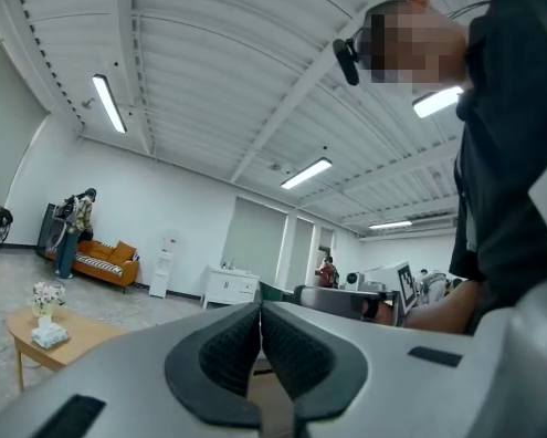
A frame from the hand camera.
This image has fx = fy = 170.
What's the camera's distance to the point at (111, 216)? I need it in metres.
2.46
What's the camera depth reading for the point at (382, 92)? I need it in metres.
1.32
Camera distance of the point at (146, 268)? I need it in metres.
2.69
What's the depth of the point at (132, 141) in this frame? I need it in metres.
2.63
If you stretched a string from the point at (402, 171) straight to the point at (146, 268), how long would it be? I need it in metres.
4.83
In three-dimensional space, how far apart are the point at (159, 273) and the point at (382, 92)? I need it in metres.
4.16
